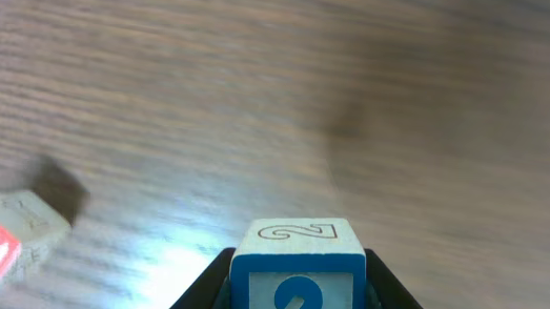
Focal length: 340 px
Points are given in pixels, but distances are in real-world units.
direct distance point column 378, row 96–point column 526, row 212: 0.089 meters
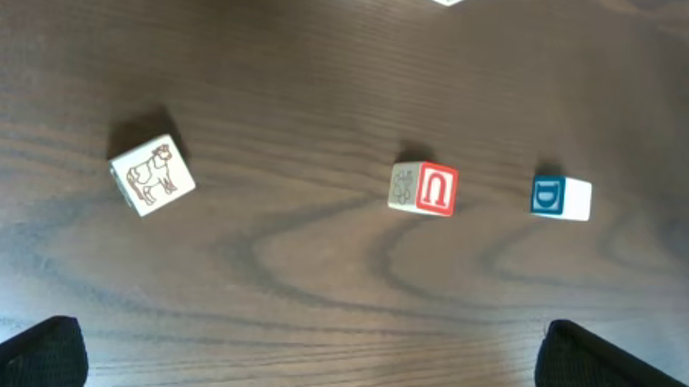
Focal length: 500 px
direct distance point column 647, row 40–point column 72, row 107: 0.498 meters
